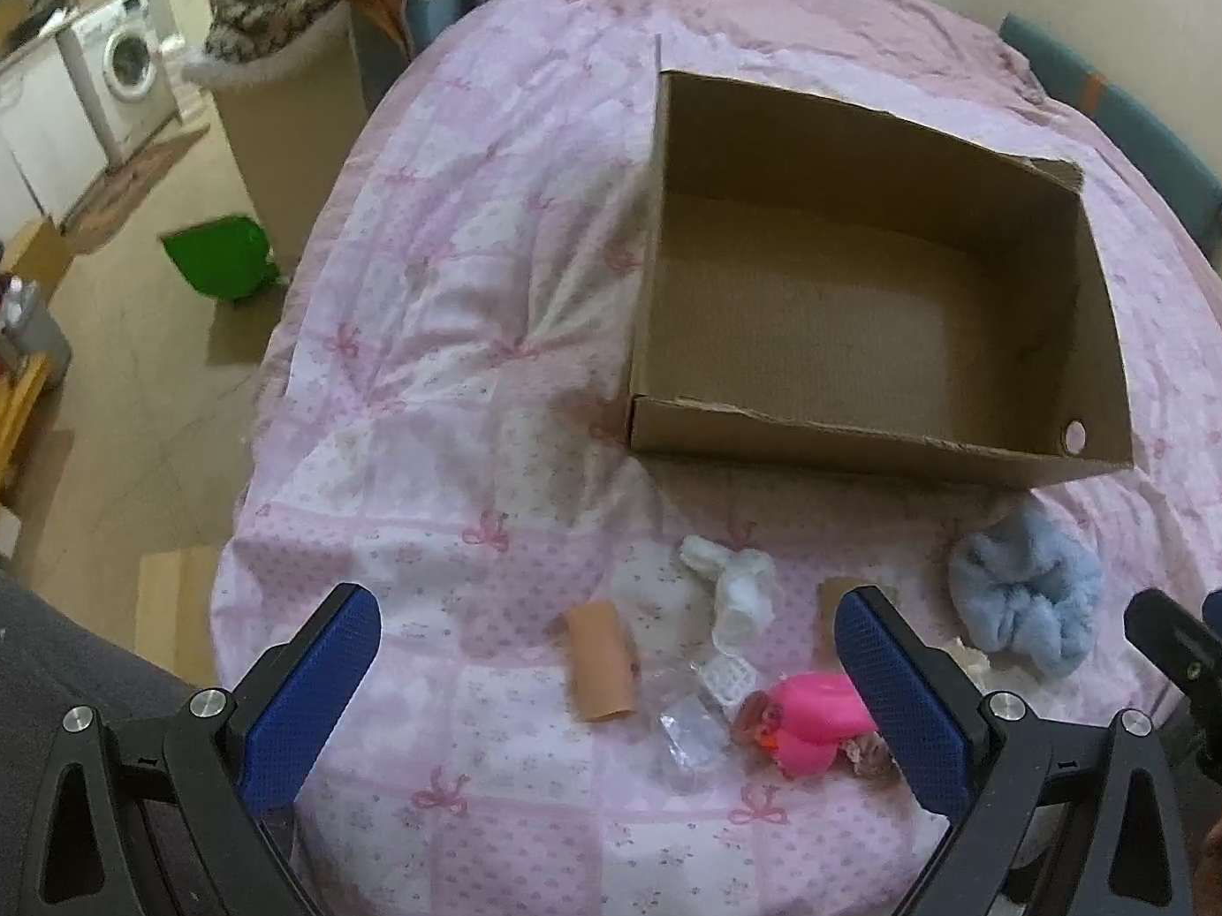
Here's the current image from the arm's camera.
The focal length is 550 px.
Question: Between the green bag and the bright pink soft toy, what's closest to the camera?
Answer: the bright pink soft toy

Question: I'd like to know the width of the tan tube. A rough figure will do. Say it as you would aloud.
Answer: twenty-six millimetres

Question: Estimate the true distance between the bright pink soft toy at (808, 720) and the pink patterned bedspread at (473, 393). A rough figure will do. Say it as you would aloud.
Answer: two hundred twenty-nine millimetres

